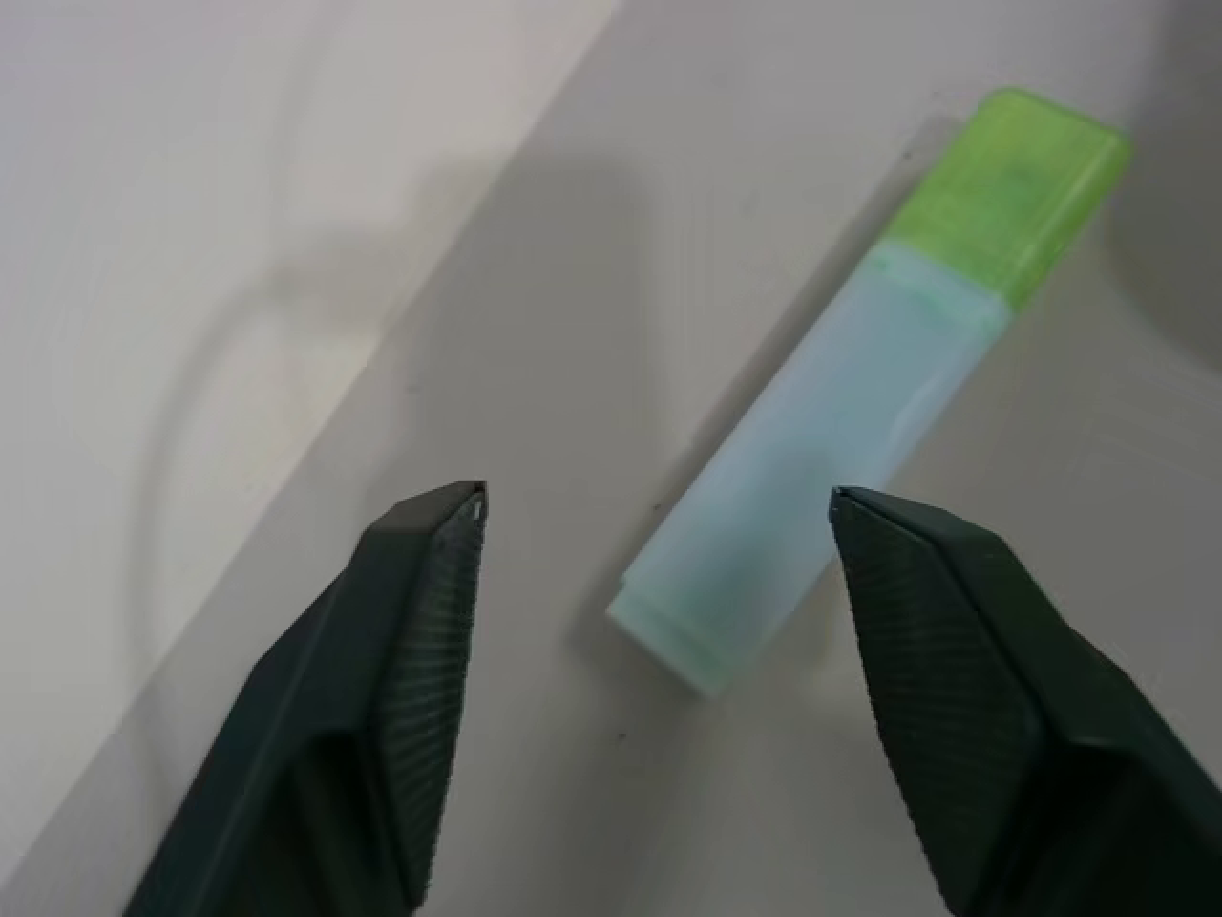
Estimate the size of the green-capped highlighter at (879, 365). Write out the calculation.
Physical size ~ 10.7 cm
Edge pixels: (657, 659), (1072, 111)
Apparent size = sqrt((1072 - 657)**2 + (659 - 111)**2) = 687 px
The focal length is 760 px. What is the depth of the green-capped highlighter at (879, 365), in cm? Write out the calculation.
Depth = focal length * physical size / apparent size = 760 * 10.7 / 687 = 11.8 cm
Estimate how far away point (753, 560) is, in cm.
11.5
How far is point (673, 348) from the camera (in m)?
0.142
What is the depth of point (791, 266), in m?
0.139
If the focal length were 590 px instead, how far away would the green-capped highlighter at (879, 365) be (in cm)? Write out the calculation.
Depth = focal length * physical size / apparent size = 590 * 10.7 / 687 = 9.2 cm
